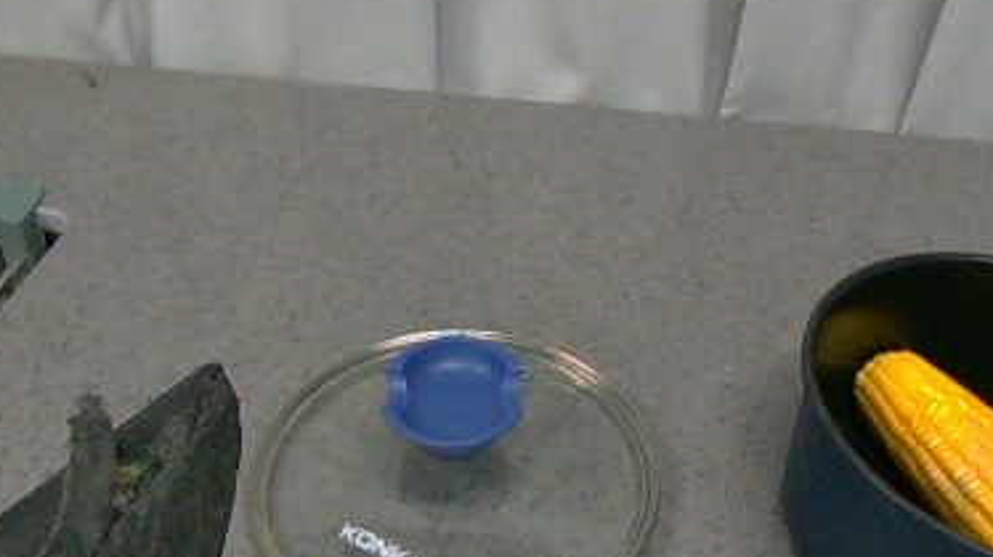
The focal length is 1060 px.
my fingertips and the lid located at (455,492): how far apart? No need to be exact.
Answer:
about 36 centimetres
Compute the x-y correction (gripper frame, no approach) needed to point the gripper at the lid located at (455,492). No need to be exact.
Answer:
6 centimetres left, then 26 centimetres down
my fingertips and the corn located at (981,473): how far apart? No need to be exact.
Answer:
about 33 centimetres
